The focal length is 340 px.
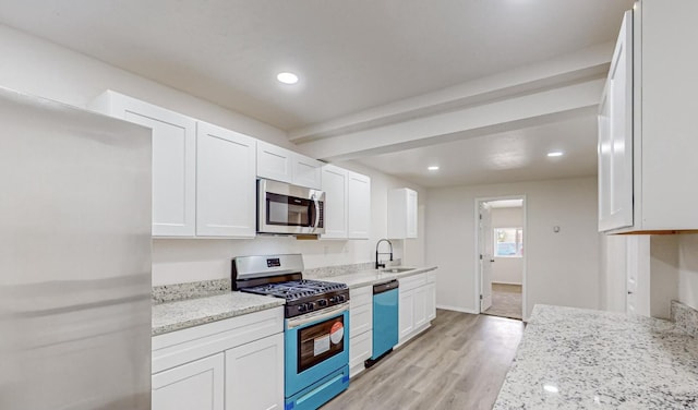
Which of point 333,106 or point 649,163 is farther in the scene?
point 333,106

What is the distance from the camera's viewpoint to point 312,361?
103 inches

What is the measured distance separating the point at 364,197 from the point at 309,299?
1849 mm

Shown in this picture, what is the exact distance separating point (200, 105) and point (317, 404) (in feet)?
8.34

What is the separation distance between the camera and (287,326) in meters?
2.43

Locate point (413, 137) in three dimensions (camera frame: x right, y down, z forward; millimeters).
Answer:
(547, -566, 2828)

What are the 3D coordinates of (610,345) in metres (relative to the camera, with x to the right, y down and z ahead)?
(1.11, 0.60, 1.42)

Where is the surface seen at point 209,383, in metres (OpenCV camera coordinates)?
(-0.81, 1.04, 1.95)

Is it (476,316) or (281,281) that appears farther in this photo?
(476,316)

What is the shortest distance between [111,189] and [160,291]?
1480 mm

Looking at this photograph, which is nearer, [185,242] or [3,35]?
[3,35]

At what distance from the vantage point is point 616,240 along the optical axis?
400 centimetres

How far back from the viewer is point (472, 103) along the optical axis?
98.0 inches

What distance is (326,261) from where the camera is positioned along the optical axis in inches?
156

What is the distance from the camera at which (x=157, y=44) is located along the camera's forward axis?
189cm

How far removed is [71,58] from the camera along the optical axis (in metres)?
1.96

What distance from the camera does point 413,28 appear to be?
1.75m

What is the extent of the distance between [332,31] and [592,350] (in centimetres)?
190

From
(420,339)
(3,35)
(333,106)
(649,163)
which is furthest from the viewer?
(420,339)

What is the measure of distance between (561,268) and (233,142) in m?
5.53

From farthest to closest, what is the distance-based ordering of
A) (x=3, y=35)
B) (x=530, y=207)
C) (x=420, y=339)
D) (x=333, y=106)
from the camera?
(x=530, y=207) > (x=420, y=339) > (x=333, y=106) > (x=3, y=35)

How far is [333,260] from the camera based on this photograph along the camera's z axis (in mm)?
4074

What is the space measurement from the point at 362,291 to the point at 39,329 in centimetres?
277
